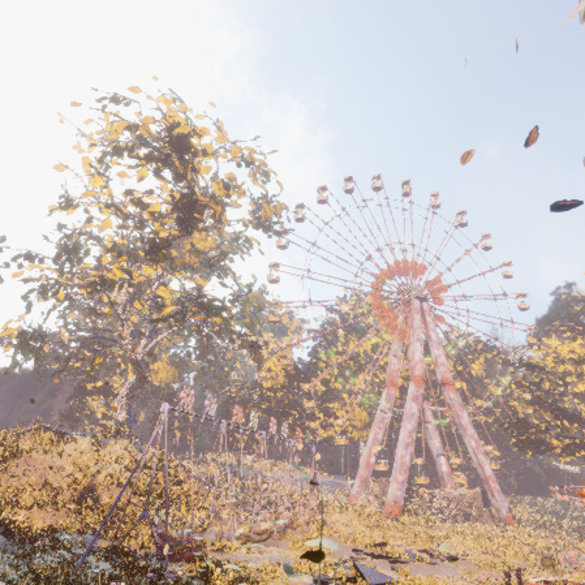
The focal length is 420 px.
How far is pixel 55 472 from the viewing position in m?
26.5

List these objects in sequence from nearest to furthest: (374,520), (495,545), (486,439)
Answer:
(495,545) < (374,520) < (486,439)

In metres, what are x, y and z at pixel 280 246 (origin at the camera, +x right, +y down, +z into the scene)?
(-1.88, -6.71, 58.01)

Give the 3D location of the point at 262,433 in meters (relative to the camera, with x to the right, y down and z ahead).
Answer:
(-2.27, 9.66, 30.34)

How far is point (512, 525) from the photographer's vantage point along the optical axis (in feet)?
166

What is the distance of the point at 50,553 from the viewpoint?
17.2 metres

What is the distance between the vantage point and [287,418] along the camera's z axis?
204 feet

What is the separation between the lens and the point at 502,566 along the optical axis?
89.9 ft

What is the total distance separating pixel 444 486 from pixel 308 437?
29.0 metres

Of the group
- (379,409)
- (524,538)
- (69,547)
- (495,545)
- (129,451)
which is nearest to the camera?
(69,547)

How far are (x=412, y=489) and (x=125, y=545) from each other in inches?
1582

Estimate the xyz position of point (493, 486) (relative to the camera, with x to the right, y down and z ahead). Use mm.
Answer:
(22482, 21626, 52037)

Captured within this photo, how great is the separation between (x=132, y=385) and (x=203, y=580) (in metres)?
24.3

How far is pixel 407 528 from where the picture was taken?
36.4 meters

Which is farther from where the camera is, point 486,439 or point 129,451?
point 486,439

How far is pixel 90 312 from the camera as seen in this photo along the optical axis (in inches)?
1649

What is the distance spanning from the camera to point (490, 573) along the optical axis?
22847 millimetres

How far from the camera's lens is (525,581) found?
2036 cm

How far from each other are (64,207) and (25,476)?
18.9m

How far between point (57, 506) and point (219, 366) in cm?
2951

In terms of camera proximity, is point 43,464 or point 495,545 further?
point 495,545

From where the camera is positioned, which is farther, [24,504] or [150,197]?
[150,197]

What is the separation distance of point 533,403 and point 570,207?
2144 inches
